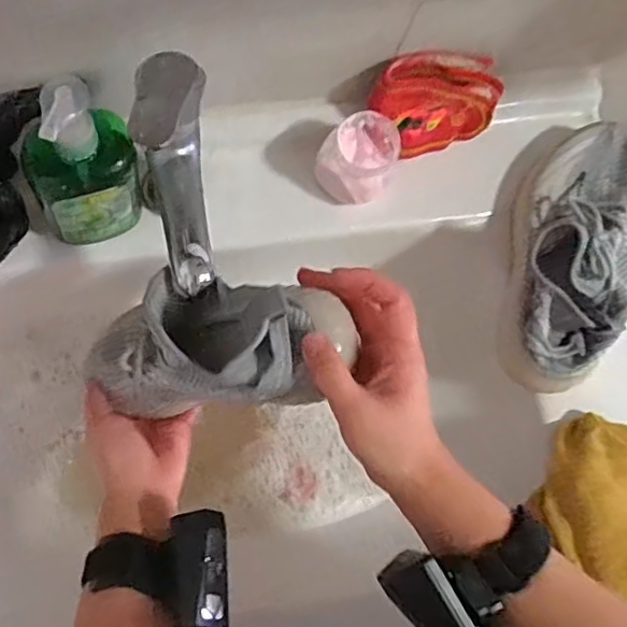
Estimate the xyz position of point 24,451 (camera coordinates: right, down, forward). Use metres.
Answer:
(-0.274, 0.131, 0.557)

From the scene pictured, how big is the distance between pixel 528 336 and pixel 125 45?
447 mm

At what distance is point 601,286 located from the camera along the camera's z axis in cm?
55.0

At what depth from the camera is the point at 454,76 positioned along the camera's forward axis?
57.2 centimetres

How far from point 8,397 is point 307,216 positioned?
0.333m

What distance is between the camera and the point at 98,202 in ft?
1.520

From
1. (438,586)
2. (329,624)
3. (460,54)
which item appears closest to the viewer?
(438,586)

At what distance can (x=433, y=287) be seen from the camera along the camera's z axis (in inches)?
24.22

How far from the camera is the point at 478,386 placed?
0.595 meters

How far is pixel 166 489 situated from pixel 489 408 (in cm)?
29.6

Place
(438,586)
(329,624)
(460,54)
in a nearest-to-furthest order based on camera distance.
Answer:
(438,586)
(329,624)
(460,54)

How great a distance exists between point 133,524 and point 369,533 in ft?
0.779

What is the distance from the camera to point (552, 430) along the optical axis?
1.847 ft

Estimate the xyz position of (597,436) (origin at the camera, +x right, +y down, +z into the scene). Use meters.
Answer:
(0.216, 0.099, 0.554)

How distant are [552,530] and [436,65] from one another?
0.382 meters

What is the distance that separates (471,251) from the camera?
1.987 feet

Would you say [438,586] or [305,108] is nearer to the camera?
[438,586]

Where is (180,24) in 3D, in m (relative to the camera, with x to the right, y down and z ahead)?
(-0.127, -0.267, 0.590)

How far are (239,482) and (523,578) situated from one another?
0.916ft

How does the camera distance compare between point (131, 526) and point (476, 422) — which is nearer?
point (131, 526)

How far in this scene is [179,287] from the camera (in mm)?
422

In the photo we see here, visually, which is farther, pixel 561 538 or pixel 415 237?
pixel 415 237

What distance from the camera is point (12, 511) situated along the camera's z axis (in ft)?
1.749
